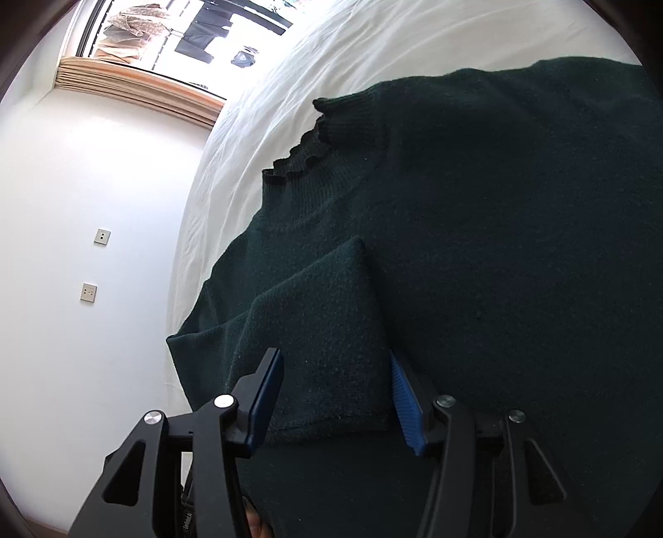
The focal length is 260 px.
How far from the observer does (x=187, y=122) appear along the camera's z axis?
5.857 ft

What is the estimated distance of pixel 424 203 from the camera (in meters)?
0.120

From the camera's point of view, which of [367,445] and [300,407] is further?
[300,407]

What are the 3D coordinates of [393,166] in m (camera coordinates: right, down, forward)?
(0.034, -0.071, 0.134)

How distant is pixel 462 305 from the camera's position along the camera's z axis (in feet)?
0.333

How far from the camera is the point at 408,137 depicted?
12.3cm

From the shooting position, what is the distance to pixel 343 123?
14.9cm

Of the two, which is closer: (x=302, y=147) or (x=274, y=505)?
(x=274, y=505)

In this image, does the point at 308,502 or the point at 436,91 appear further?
the point at 308,502

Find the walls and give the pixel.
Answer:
(83,186)

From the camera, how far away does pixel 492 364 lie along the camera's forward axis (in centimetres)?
8.6

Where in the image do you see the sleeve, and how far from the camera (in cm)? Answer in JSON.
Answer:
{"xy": [327, 331], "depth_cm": 14.0}

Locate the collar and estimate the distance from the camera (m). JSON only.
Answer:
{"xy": [307, 148], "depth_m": 0.198}

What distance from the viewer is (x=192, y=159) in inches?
68.87

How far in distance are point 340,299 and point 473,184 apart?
9.1 centimetres

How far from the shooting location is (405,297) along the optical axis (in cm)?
12.1

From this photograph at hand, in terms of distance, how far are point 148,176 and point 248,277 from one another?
1901 millimetres

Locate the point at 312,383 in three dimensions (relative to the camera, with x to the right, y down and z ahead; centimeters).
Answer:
(-1.3, 5.5, 14.3)

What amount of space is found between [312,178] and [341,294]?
104 mm

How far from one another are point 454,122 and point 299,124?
210 millimetres
